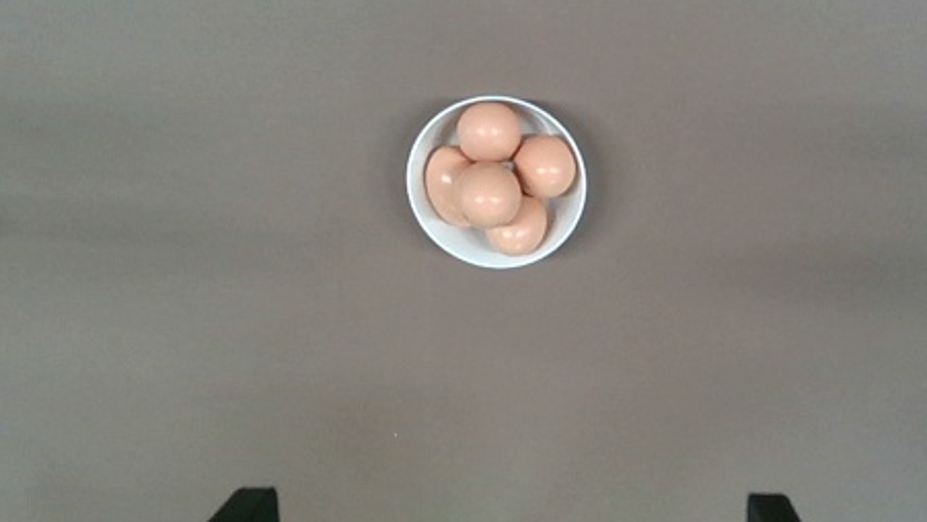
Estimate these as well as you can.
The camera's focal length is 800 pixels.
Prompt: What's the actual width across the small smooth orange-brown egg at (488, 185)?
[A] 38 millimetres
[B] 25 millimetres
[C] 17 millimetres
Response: [A]

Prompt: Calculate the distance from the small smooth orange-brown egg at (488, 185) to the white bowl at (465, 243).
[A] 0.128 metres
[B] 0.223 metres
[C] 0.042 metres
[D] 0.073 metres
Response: [D]

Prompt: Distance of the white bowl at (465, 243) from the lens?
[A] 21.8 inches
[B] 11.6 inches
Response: [A]

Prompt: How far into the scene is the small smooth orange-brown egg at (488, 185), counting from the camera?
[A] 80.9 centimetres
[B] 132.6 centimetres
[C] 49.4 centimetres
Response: [C]

